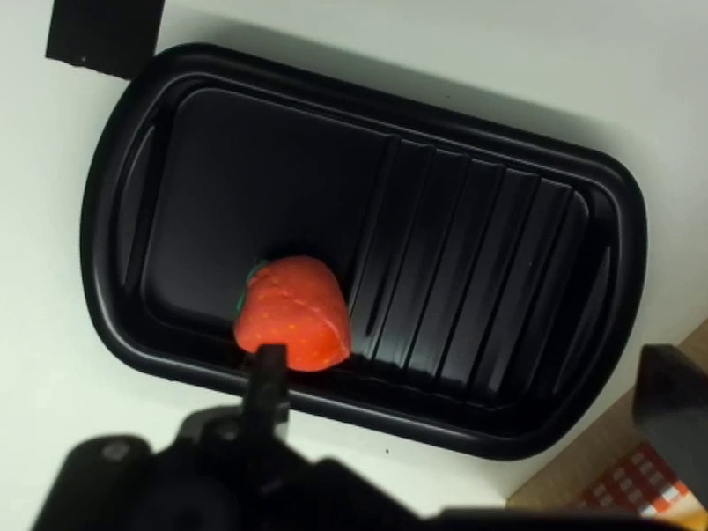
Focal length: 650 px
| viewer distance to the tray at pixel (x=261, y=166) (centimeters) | 31.3 |
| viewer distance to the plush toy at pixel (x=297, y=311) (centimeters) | 27.8 |
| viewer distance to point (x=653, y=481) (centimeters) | 26.1 |
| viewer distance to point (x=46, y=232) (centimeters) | 32.1 |
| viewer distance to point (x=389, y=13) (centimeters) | 30.3 |
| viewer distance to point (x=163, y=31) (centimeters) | 30.3 |
